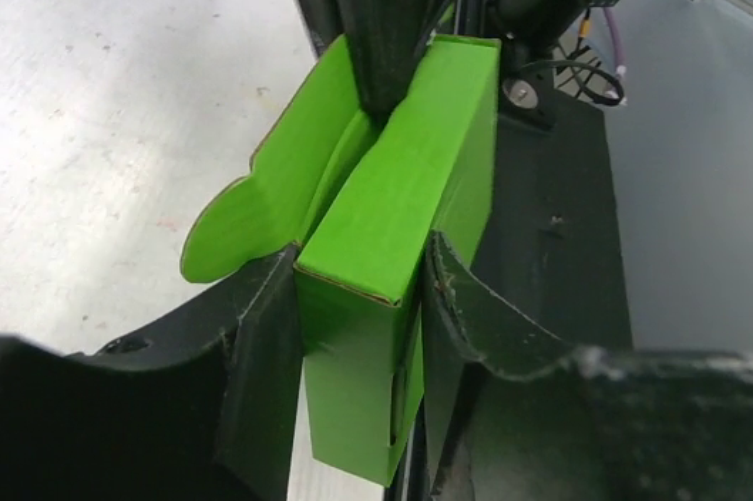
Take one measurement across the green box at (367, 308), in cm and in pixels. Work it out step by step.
Real size ≈ 14.1 cm
Edges: (315, 454), (466, 39)
Size in the image = √((466 - 315)² + (454 - 39)²) = 442 px
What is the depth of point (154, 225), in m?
0.26
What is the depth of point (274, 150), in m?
0.12
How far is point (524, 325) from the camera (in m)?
0.08
